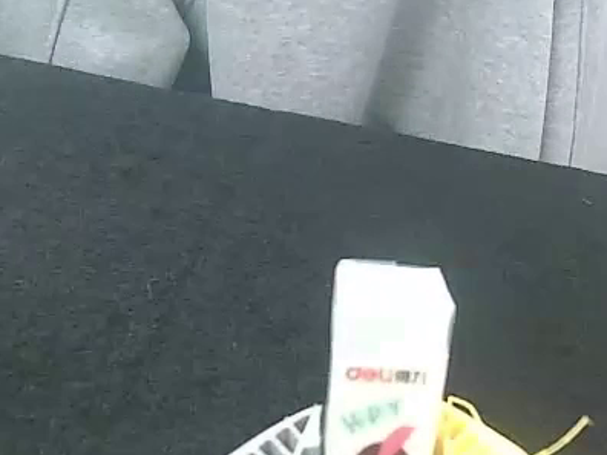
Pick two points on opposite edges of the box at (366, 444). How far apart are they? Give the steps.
True size ≈ 1.8 cm
Endpoints: (324, 441), (432, 449)
Size in pixels = sqrt((432 - 324)^2 + (449 - 441)^2) = 108 px
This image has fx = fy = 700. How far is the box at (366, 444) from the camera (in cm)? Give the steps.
Distance from the camera = focal length * true size / size in pixels = 700 * 1.8 / 108 = 11.7 cm
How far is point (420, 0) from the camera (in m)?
0.603
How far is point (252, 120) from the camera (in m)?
0.422
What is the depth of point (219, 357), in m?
0.277
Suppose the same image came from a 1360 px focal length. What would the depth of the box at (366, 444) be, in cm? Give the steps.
Distance from the camera = focal length * true size / size in pixels = 1360 * 1.8 / 108 = 22.7 cm
